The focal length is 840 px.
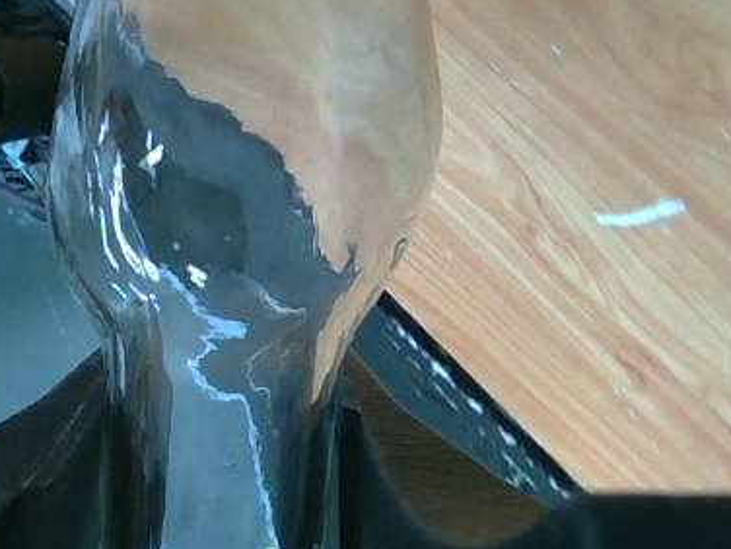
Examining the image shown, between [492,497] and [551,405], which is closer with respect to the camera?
[492,497]

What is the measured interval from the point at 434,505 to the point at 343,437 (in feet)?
0.091

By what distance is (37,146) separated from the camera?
1.735 feet

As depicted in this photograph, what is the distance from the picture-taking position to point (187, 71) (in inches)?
3.67

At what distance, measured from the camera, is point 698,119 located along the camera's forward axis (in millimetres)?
325

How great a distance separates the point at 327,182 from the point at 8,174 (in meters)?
0.507

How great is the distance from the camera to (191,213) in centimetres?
9.5

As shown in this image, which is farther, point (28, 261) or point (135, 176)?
point (28, 261)

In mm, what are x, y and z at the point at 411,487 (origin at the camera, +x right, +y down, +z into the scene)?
(4, 20, 81)

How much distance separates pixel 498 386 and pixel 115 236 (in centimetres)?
32.1

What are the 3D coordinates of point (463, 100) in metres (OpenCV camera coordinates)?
(0.041, -0.076, 0.369)

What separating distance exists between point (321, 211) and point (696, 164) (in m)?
0.267

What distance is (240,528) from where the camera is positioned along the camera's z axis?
0.099 meters

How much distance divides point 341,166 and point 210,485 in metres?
0.041

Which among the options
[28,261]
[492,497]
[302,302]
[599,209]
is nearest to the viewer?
[492,497]

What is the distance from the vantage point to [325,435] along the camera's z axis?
0.108m

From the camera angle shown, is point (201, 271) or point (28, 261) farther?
point (28, 261)

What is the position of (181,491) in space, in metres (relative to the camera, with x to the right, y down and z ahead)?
(-0.022, 0.026, 0.099)

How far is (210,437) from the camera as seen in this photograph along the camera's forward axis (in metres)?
0.100

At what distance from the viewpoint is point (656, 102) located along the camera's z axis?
1.083ft

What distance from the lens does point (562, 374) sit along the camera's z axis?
382 millimetres

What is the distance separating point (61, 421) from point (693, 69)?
0.289 meters

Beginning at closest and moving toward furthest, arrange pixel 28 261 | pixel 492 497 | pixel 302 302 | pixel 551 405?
pixel 492 497 < pixel 302 302 < pixel 551 405 < pixel 28 261
